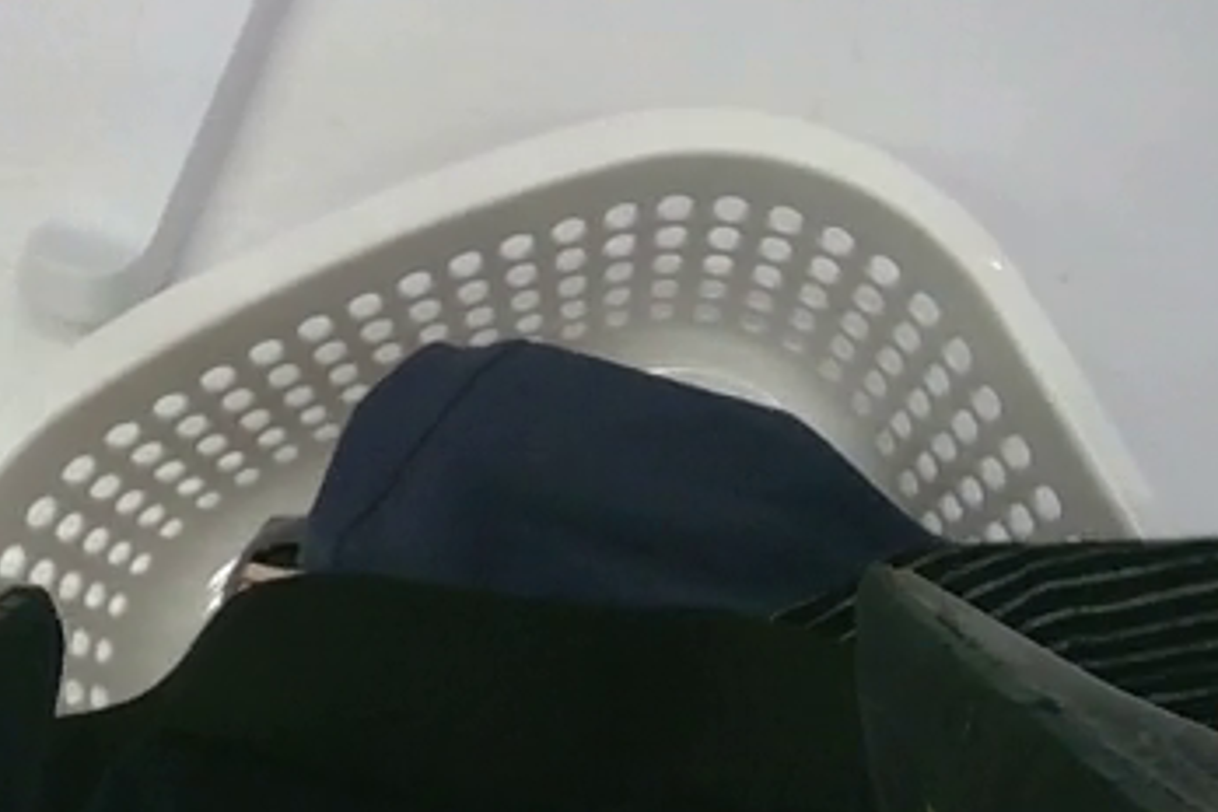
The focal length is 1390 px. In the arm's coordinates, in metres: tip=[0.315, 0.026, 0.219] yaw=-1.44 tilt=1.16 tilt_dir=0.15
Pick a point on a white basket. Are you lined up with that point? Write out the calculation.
White basket: pixel (754, 257)
Spot straight below the gripper: (499, 687)
Gap right in the image: about 0.053 m
Gap up in the image: about 0.100 m
Image right, in the arm's axes = (cos(yaw), sin(yaw)) = (cos(-1.44), sin(-1.44)) = (0.130, -0.991)
Image up, in the arm's axes = (-sin(yaw), cos(yaw)) = (0.991, 0.130)
Move = gap right * image right + gap up * image up = 0.053 * (0.130, -0.991) + 0.100 * (0.991, 0.130) = (0.106, -0.040) m
New position = tip + move = (0.315, 0.026) + (0.106, -0.040) = (0.421, -0.014) m
Length of the move = sqrt(0.106^2 + (-0.040)^2) = 0.113 m
Lined up (within 0.02 m)? 0.113 >= 0.02, so no
